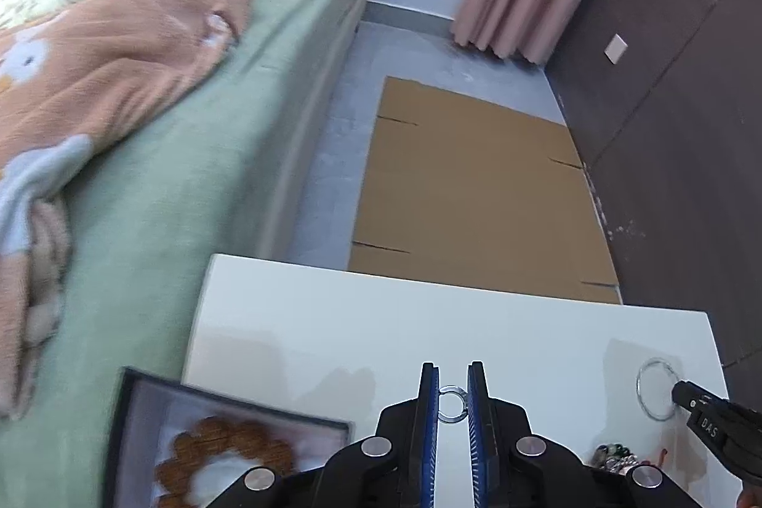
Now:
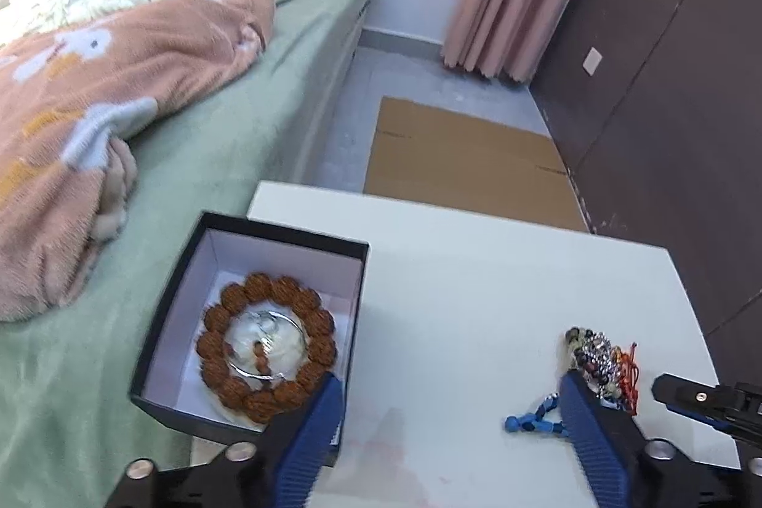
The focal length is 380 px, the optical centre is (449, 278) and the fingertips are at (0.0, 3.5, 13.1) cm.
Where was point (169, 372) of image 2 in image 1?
out of view
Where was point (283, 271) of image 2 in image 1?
[244, 420]
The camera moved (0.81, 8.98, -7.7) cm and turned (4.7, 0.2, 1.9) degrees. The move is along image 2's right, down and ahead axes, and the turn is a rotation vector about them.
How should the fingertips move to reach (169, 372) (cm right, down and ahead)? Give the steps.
Same point in image 1: out of view, so can't triangulate
Depth ≈ 15.9 cm
Right of the camera ≈ -15.1 cm
Down from the camera ≈ 5.0 cm
From the fingertips = (right, down, depth) - fingertips = (-15.1, 5.0, 15.9) - (0.0, 3.5, 13.1) = (-15.1, 1.5, 2.8) cm
Between the fingers? no
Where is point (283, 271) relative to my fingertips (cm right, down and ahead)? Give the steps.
Same point in image 1: (244, 420)
Lens distortion: too large to triangulate
Depth ≈ 22.6 cm
Right of the camera ≈ -10.6 cm
Down from the camera ≈ -0.4 cm
From the fingertips = (right, down, depth) - fingertips = (-10.6, -0.4, 22.6) - (0.0, 3.5, 13.1) = (-10.6, -3.9, 9.5) cm
Between the fingers? no
